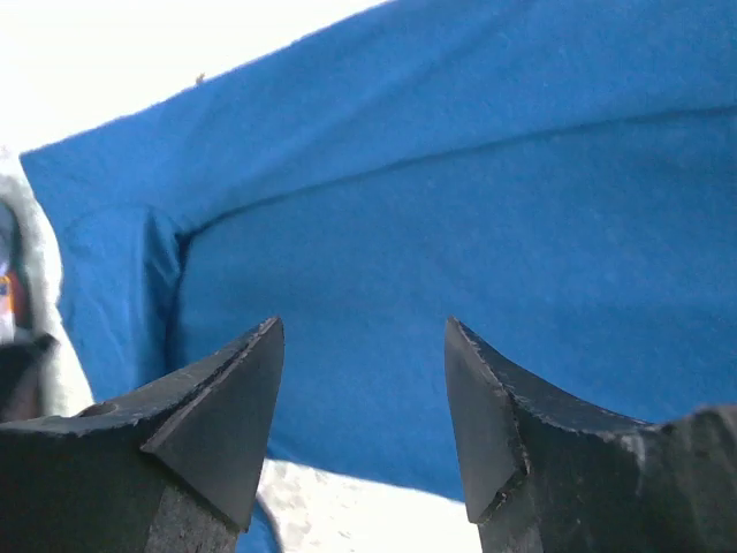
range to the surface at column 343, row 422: 13.2 in
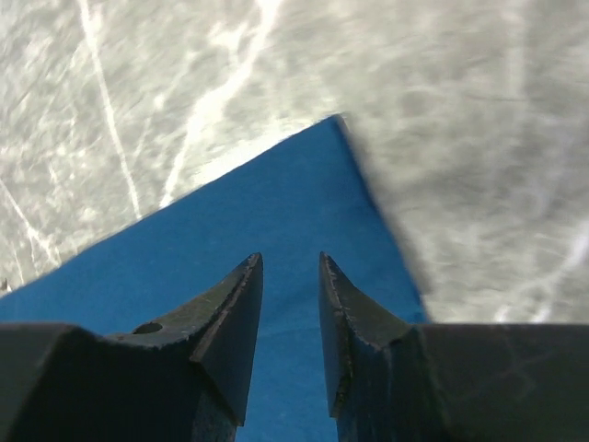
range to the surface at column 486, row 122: 6.0 in
